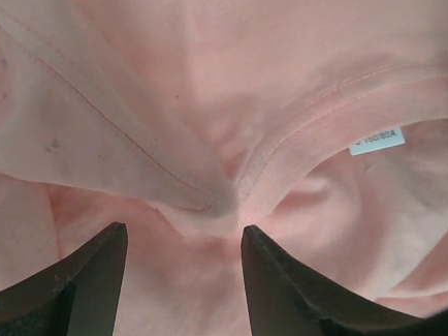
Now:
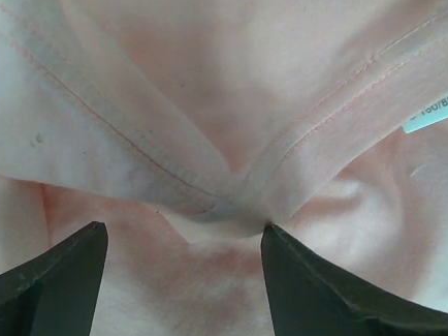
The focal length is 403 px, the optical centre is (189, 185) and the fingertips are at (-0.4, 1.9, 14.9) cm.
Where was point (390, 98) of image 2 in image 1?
[345, 123]
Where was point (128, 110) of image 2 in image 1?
[140, 120]
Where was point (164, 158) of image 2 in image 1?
[170, 163]
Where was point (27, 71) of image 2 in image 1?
[50, 85]
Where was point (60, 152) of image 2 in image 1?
[75, 156]
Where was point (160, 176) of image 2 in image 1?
[167, 179]
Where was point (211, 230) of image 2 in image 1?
[205, 224]
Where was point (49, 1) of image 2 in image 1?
[70, 21]
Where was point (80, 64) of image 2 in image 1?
[98, 79]
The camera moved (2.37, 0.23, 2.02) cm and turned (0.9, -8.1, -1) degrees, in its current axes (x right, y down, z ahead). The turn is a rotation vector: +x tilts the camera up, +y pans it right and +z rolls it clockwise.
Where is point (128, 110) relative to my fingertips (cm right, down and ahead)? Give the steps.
Match in image 1: (140, 120)
Lens distortion: small
With the camera's turn undone = (140, 120) rotated by (-0.9, 8.1, 1) degrees = (198, 127)
Disparity in x = 198 − 128 = 70 px
Pixels from centre = 198 − 189 = 9 px
Depth = (focal length × move right − pixels from centre × move ahead) / disparity = (403 × 2.37 − 9 × 2.02) / 70 = (955.11 − 18.18) / 70 = 936.93 / 70 = 13.4 cm
Right of the camera = (x − centre x) × depth / focal length = (128 − 189) × 13.4 / 403 = -2.0 cm
Down from the camera = (y − centre y) × depth / focal length = (110 − 185) × 13.4 / 403 = -2.5 cm
From the fingertips = (right, down, depth) − fingertips = (-2.0, -2.5, 13.4) − (-0.4, 1.9, 14.9) = (-1.6, -4.4, -1.5) cm
Would closing now pinch that exact spot? no
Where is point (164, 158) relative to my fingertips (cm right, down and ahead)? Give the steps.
Match in image 1: (170, 163)
Lens distortion: small
With the camera's turn undone = (170, 163) rotated by (-0.9, 8.1, 1) degrees = (227, 169)
Disparity in x = 227 − 164 = 63 px
Pixels from centre = 227 − 189 = 38 px
Depth = (focal length × move right − pixels from centre × move ahead) / disparity = (403 × 2.37 − 38 × 2.02) / 63 = (955.11 − 76.76) / 63 = 878.35 / 63 = 13.9 cm
Right of the camera = (x − centre x) × depth / focal length = (164 − 189) × 13.9 / 403 = -0.9 cm
Down from the camera = (y − centre y) × depth / focal length = (158 − 185) × 13.9 / 403 = -0.9 cm
From the fingertips = (right, down, depth) − fingertips = (-0.9, -0.9, 13.9) − (-0.4, 1.9, 14.9) = (-0.5, -2.8, -1.0) cm
Would closing now pinch that exact spot? no
